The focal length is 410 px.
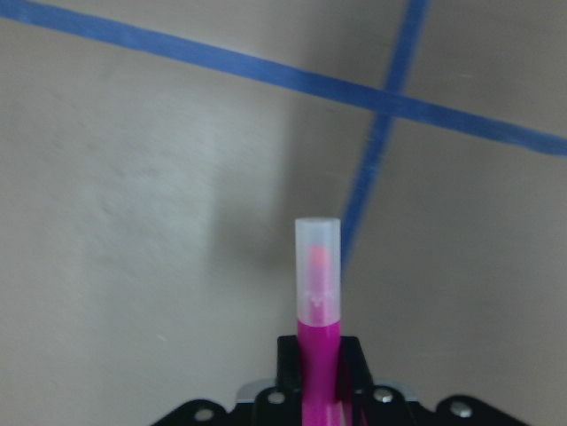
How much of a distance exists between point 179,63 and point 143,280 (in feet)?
0.338

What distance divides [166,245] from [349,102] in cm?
11.0

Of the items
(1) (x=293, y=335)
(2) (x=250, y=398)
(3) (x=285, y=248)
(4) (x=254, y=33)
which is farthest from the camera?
(3) (x=285, y=248)

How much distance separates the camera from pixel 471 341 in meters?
0.222

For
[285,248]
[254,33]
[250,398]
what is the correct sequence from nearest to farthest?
[250,398]
[254,33]
[285,248]

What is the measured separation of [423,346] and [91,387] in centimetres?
17.5

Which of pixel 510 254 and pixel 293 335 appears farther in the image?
pixel 510 254

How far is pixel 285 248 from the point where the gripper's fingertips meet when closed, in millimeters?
60

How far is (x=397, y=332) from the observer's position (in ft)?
0.712

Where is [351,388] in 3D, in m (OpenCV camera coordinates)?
(0.019, 0.051, 0.122)

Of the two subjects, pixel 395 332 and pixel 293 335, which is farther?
pixel 395 332

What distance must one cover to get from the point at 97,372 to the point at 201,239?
0.089m

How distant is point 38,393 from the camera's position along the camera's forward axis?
21.0 centimetres

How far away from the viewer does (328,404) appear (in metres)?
0.136

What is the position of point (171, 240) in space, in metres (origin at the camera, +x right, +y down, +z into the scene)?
(-0.055, 0.013, 0.198)

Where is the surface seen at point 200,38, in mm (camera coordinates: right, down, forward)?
(-37, -77, 180)

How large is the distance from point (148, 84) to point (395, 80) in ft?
0.367

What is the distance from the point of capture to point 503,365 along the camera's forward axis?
0.227 meters

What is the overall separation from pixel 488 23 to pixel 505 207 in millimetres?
88

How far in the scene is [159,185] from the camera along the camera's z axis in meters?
0.193

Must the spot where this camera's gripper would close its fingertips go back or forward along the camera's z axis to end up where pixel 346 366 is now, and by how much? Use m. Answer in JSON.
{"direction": "back", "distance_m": 0.027}

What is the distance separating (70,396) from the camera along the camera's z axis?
0.695ft

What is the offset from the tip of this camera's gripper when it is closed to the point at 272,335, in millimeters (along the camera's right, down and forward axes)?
(-19, 5, 52)

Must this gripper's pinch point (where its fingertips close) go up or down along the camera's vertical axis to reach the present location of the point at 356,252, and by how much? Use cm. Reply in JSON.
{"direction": "up", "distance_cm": 3.9}

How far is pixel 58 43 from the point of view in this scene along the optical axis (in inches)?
6.93

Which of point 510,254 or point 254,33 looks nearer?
point 254,33

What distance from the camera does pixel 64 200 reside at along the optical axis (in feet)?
0.625
